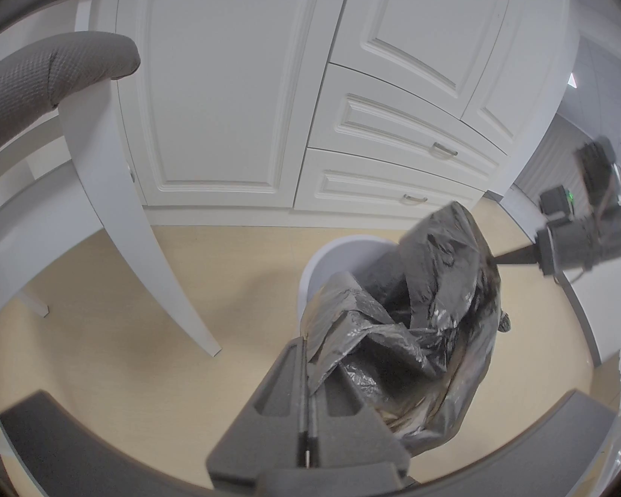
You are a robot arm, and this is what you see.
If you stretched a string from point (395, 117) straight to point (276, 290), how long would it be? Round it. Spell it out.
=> fifty centimetres
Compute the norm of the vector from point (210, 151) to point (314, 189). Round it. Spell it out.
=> twenty-seven centimetres
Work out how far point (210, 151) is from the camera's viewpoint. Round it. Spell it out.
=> thirty-six centimetres
